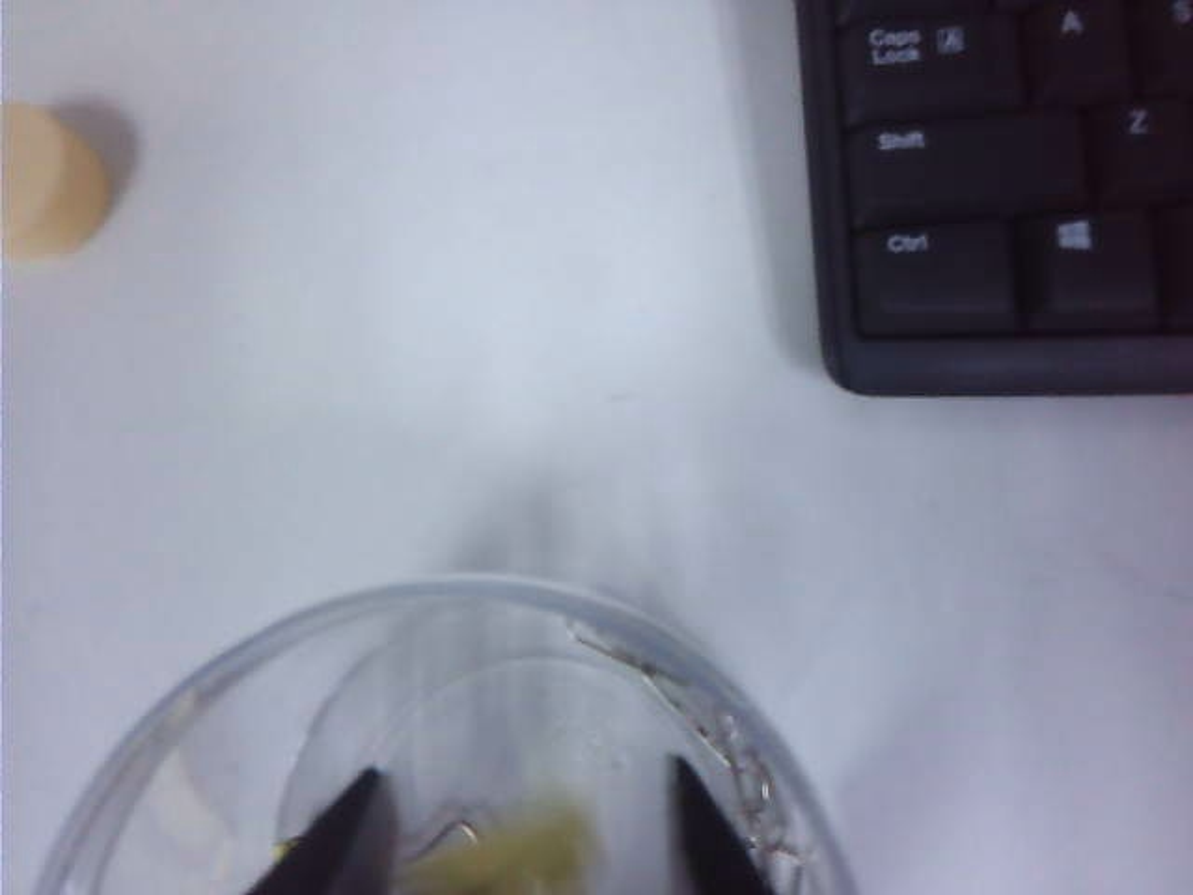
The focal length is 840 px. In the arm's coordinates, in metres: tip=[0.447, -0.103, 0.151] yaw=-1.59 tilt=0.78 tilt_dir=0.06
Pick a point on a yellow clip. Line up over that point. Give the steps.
Yellow clip: at (535, 849)
Spot straight below the gripper: (588, 748)
Offset right in the picture ≈ -0.009 m
Offset up in the picture ≈ -0.016 m
Picture right, in the arm's axes = (cos(yaw), sin(yaw)) = (cos(-1.59), sin(-1.59)) = (-0.019, -1.000)
Picture up, in the arm's axes = (-sin(yaw), cos(yaw)) = (1.000, -0.019)
Move = offset right · picture right + offset up · picture up = -0.009 · (-0.019, -1.000) + (-0.016) · (1.000, -0.019) = (-0.016, 0.009) m
New position = tip + move = (0.447, -0.103) + (-0.016, 0.009) = (0.431, -0.094) m
Length of the move = √((-0.016)² + 0.009²) = 0.018 m
Lined up already (within 0.02 m)? 0.018 < 0.02, so yes
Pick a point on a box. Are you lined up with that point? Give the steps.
Box: at (166, 718)
Spot straight below the gripper: (588, 748)
Offset right in the picture ≈ -0.082 m
Offset up in the picture ≈ 0.004 m
Picture right, in the arm's axes = (cos(yaw), sin(yaw)) = (cos(-1.59), sin(-1.59)) = (-0.019, -1.000)
Picture up, in the arm's axes = (-sin(yaw), cos(yaw)) = (1.000, -0.019)
Move = offset right · picture right + offset up · picture up = -0.082 · (-0.019, -1.000) + 0.004 · (1.000, -0.019) = (0.006, 0.082) m
New position = tip + move = (0.447, -0.103) + (0.006, 0.082) = (0.453, -0.021) m
Length of the move = √(0.006² + 0.082²) = 0.082 m
Lined up (within 0.02 m)? 0.082 ≥ 0.02, so no
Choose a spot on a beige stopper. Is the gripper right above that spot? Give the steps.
Beige stopper: at (47, 176)
Spot straight below the gripper: (588, 748)
Offset right in the picture ≈ -0.120 m
Offset up in the picture ≈ 0.117 m
Picture right, in the arm's axes = (cos(yaw), sin(yaw)) = (cos(-1.59), sin(-1.59)) = (-0.019, -1.000)
Picture up, in the arm's axes = (-sin(yaw), cos(yaw)) = (1.000, -0.019)
Move = offset right · picture right + offset up · picture up = -0.120 · (-0.019, -1.000) + 0.117 · (1.000, -0.019) = (0.119, 0.118) m
New position = tip + move = (0.447, -0.103) + (0.119, 0.118) = (0.566, 0.015) m
Length of the move = √(0.119² + 0.118²) = 0.168 m
Lined up (within 0.02 m)? 0.168 ≥ 0.02, so no
